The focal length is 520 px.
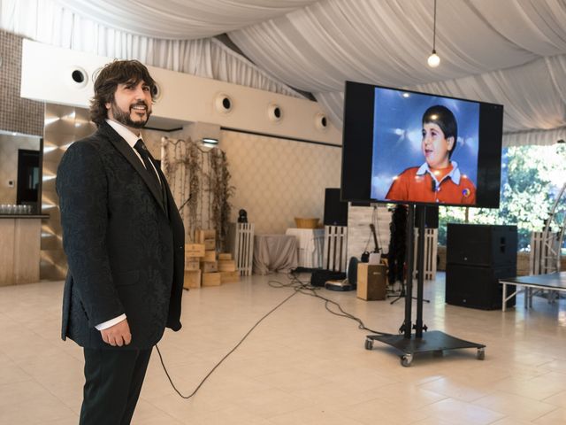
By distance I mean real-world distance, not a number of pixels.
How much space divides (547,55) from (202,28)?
537cm

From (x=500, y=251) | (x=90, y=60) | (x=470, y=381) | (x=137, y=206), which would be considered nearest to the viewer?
(x=137, y=206)

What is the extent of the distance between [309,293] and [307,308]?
49.0 inches

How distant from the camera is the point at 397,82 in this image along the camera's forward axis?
31.4 feet

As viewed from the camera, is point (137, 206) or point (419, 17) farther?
point (419, 17)

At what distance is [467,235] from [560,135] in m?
4.10

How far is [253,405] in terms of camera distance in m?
3.11

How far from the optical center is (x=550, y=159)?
1092 cm

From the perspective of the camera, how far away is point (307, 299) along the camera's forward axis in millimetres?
7125

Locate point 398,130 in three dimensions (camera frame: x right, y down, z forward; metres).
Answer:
(0.94, -0.67, 4.23)

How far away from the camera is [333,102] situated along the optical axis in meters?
11.1

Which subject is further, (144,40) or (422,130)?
(144,40)

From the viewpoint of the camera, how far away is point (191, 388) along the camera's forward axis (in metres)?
3.40

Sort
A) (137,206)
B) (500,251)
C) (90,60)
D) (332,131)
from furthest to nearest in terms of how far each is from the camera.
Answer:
(332,131)
(90,60)
(500,251)
(137,206)

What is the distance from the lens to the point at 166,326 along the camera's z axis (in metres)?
1.94

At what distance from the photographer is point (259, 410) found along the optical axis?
9.98ft

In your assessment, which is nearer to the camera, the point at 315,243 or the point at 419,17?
the point at 419,17

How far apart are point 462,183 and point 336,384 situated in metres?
2.02

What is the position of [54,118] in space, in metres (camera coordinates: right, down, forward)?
(-3.61, -1.49, 8.21)

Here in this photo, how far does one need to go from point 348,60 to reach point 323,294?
412 centimetres

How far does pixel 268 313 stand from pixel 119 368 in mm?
4360

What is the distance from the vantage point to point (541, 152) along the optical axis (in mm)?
11102

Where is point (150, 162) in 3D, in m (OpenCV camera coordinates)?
(-0.48, -0.18, 1.87)
